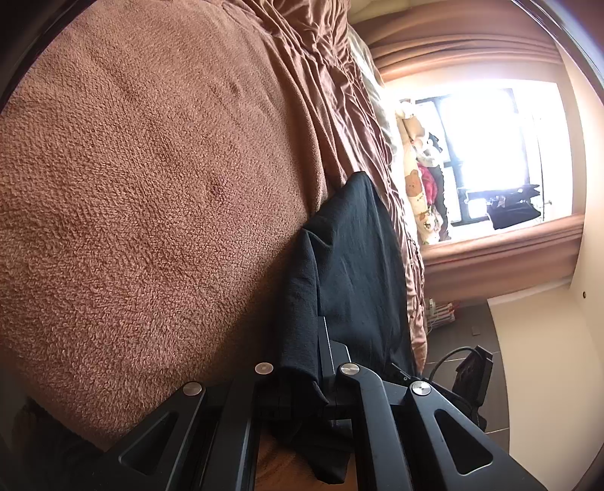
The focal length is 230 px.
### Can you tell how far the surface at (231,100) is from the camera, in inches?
about 5 in

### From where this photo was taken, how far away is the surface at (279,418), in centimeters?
about 7 cm

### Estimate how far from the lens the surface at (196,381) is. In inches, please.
about 3 in

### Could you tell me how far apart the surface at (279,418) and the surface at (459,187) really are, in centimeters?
about 265 cm

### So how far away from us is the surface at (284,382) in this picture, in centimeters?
about 8 cm

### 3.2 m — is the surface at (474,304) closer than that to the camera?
yes

